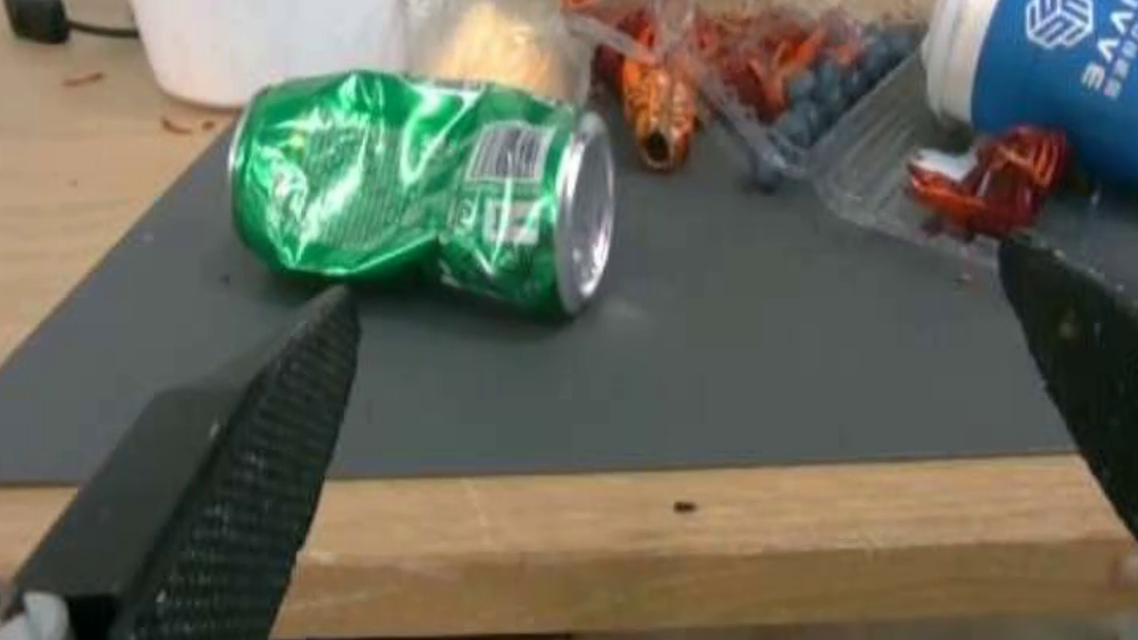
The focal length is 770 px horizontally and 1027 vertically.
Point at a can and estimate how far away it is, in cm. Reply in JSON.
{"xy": [370, 175], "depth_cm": 29.1}
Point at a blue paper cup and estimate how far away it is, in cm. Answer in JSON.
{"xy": [1051, 40], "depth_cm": 34.7}
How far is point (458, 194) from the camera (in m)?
0.273
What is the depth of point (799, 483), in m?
0.220
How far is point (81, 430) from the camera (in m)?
0.241
